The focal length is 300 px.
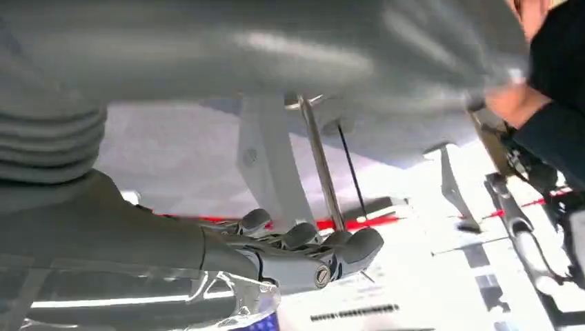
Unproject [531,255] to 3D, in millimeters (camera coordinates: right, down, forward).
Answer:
(1220, 451, 1511)

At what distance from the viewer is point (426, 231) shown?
5.463 metres

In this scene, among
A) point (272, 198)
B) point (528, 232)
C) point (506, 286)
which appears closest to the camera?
point (272, 198)

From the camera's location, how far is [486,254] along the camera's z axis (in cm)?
482.1

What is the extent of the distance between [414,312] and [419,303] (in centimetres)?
18.2

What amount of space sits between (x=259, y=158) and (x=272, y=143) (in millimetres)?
93

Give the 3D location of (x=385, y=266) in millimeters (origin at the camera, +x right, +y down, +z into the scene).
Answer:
(1538, 1644, 4927)

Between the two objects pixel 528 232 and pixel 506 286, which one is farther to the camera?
pixel 506 286

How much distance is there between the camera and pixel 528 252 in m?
1.517

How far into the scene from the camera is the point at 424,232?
5.487 m

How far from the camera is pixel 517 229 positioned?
1.550m

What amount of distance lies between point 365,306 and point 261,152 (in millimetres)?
4652

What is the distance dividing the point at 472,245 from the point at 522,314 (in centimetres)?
111.7

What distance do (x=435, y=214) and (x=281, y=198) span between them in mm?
4904

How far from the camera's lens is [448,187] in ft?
10.580

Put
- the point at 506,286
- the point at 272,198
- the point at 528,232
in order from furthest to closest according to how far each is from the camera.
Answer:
the point at 506,286 > the point at 528,232 > the point at 272,198

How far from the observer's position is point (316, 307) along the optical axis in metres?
5.544

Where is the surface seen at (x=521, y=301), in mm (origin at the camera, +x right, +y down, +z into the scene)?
(3439, 2017, 4453)

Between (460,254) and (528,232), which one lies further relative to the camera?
(460,254)

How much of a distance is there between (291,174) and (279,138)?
181 mm

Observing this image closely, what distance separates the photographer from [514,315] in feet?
14.661

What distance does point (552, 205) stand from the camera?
1.520m
